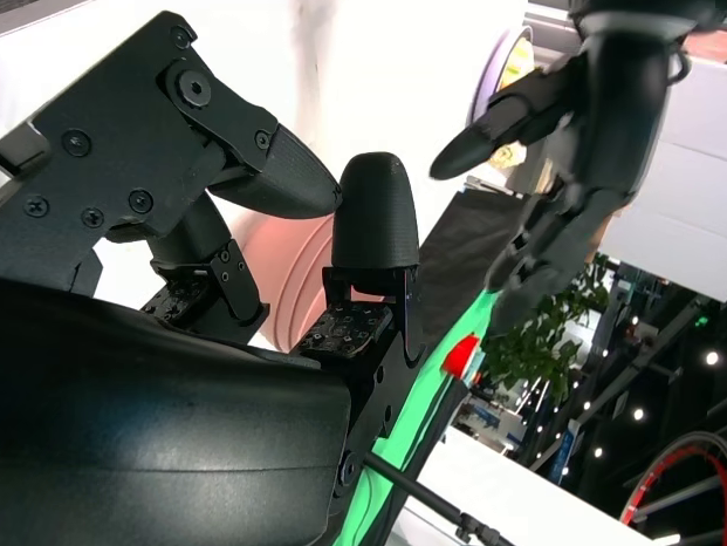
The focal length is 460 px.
distance from camera to the surface at (601, 364) ... 4.51 m.
true distance the surface at (714, 176) to the surface at (601, 364) ... 2.89 m.
depth to the surface at (631, 79) ... 0.23 m.
d(the surface at (678, 97), the surface at (676, 483)) ... 3.35 m.
the surface at (676, 483) observed depth ... 3.81 m.
the surface at (701, 219) depth ... 2.18 m.
